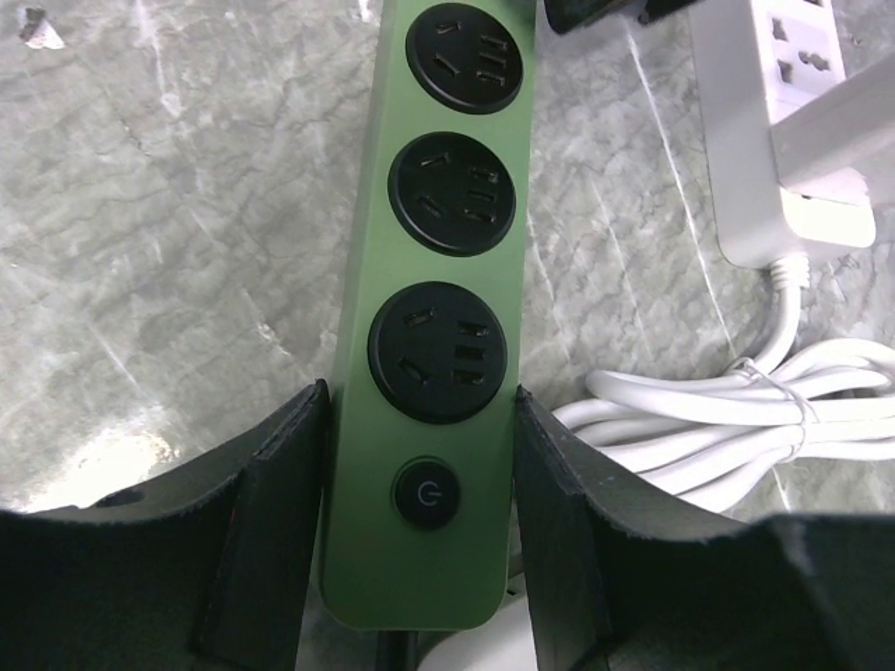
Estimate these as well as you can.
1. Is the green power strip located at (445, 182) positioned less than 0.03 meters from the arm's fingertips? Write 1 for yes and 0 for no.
0
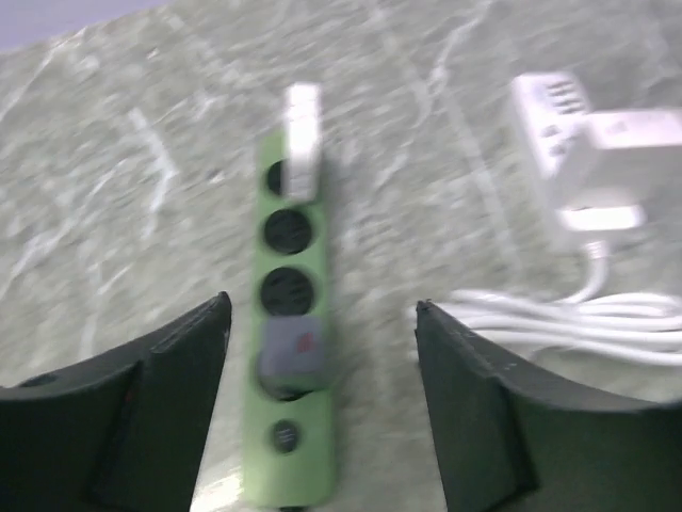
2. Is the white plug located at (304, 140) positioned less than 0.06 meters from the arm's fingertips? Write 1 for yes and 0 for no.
0
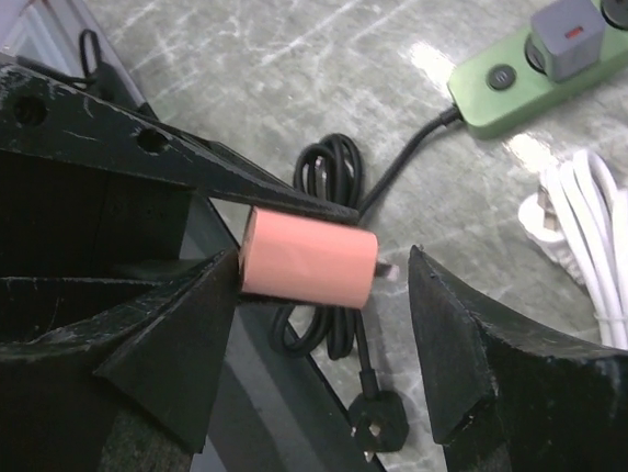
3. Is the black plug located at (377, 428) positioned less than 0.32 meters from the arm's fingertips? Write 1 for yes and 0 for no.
1
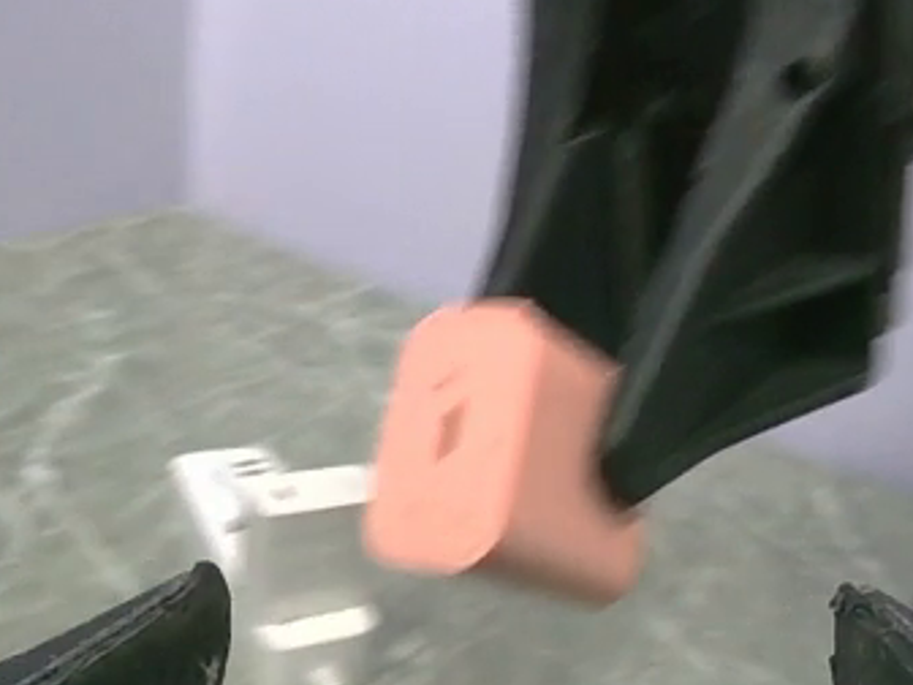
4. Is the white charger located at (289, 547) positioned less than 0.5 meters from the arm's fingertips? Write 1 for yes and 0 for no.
1
